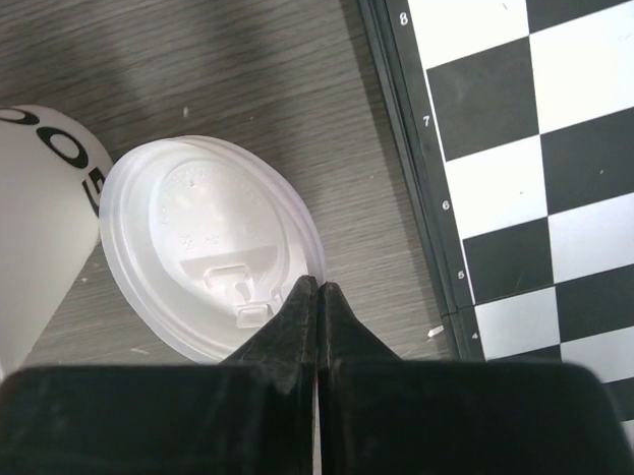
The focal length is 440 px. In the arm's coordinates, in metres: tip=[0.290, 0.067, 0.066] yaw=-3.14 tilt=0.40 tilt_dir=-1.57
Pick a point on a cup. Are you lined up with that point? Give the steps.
Cup: at (7, 165)
Going straight down, the gripper lands at: (320, 218)
Offset right in the image ≈ -0.092 m
Offset up in the image ≈ 0.044 m
Image right, in the arm's axes = (cos(yaw), sin(yaw)) = (cos(-3.14), sin(-3.14)) = (-1.000, -0.002)
Image up, in the arm's axes = (-sin(yaw), cos(yaw)) = (0.002, -1.000)
Move = offset right * image right + offset up * image up = -0.092 * (-1.000, -0.002) + 0.044 * (0.002, -1.000) = (0.092, -0.044) m
New position = tip + move = (0.290, 0.067) + (0.092, -0.044) = (0.382, 0.023) m
Length of the move = sqrt(0.092^2 + (-0.044)^2) = 0.102 m
Lined up (within 0.02 m)? 0.102 >= 0.02, so no
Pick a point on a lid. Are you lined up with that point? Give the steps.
Lid: at (211, 243)
Going straight down, the gripper lands at: (320, 218)
Offset right in the image ≈ -0.041 m
Offset up in the image ≈ 0.005 m (as if seen from straight overhead; perspective puts the point's pixel below the landing spot)
Image right, in the arm's axes = (cos(yaw), sin(yaw)) = (cos(-3.14), sin(-3.14)) = (-1.000, -0.002)
Image up, in the arm's axes = (-sin(yaw), cos(yaw)) = (0.002, -1.000)
Move = offset right * image right + offset up * image up = -0.041 * (-1.000, -0.002) + 0.005 * (0.002, -1.000) = (0.041, -0.005) m
New position = tip + move = (0.290, 0.067) + (0.041, -0.005) = (0.331, 0.062) m
Length of the move = sqrt(0.041^2 + (-0.005)^2) = 0.041 m
Lined up (within 0.02 m)? 0.041 >= 0.02, so no
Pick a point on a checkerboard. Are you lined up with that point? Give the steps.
Checkerboard: at (588, 119)
Going straight down, the gripper lands at: (320, 218)
Offset right in the image ≈ 0.098 m
Offset up in the image ≈ 0.050 m
Image right, in the arm's axes = (cos(yaw), sin(yaw)) = (cos(-3.14), sin(-3.14)) = (-1.000, -0.002)
Image up, in the arm's axes = (-sin(yaw), cos(yaw)) = (0.002, -1.000)
Move = offset right * image right + offset up * image up = 0.098 * (-1.000, -0.002) + 0.050 * (0.002, -1.000) = (-0.098, -0.050) m
New position = tip + move = (0.290, 0.067) + (-0.098, -0.050) = (0.192, 0.017) m
Length of the move = sqrt((-0.098)^2 + (-0.050)^2) = 0.110 m
Lined up (within 0.02 m)? 0.110 >= 0.02, so no
